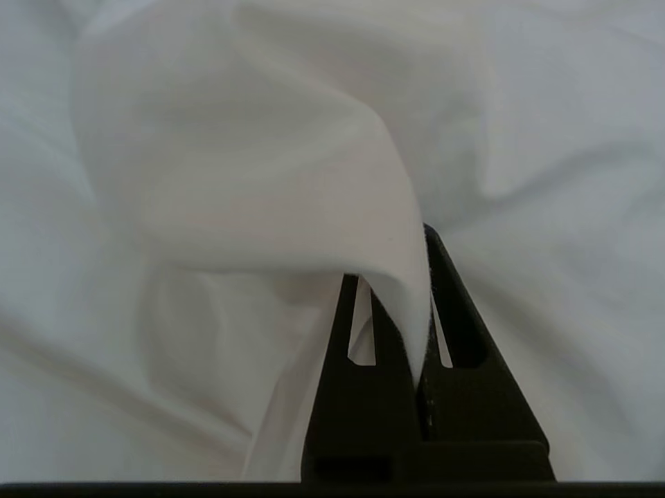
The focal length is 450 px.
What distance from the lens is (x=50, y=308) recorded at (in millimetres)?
178

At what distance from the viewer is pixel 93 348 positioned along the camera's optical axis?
0.168 m

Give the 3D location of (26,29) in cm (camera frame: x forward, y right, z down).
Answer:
(19.8, -12.9, -9.3)

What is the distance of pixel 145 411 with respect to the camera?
16.6 cm

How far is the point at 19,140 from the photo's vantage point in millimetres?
196

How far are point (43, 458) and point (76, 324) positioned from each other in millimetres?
49

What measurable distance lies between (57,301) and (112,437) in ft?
0.183

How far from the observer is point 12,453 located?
0.166 metres

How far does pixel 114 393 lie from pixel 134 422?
0.013 m

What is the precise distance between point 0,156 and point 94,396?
0.108 metres

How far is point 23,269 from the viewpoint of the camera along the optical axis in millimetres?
183

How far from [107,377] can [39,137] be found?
0.105 metres

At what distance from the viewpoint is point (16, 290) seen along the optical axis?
18.1 cm

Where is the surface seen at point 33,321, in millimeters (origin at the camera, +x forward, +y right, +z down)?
(178, -113, 28)

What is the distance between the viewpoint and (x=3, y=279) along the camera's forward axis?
0.181m

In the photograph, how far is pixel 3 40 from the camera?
200mm

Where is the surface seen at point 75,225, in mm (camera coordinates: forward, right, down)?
(185, -102, -9)
